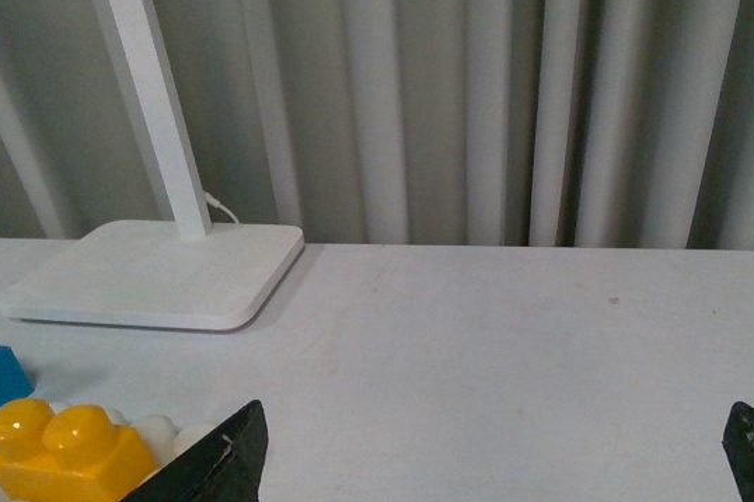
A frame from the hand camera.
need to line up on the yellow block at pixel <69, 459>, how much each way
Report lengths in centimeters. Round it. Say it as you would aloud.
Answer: left: seventeen centimetres, down: eleven centimetres
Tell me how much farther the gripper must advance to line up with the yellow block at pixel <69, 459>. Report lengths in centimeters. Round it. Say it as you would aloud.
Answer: nine centimetres
